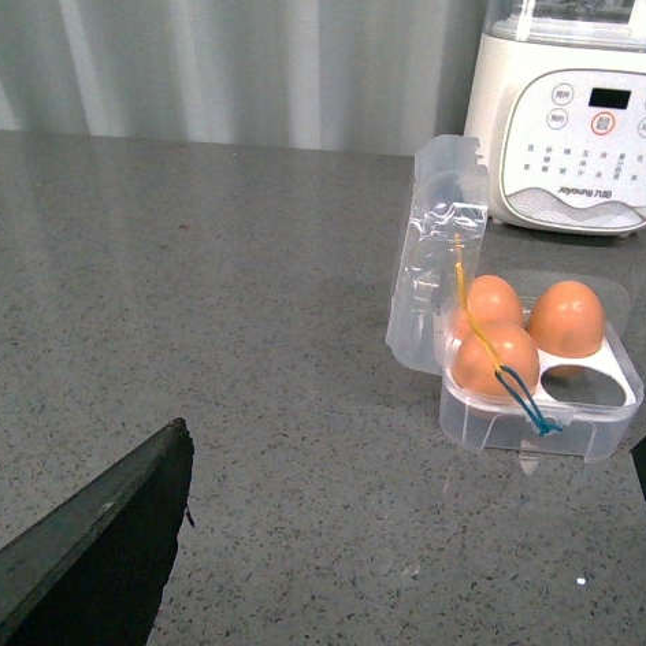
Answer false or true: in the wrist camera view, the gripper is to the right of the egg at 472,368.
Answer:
false
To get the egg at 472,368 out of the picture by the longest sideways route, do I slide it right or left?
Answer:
left
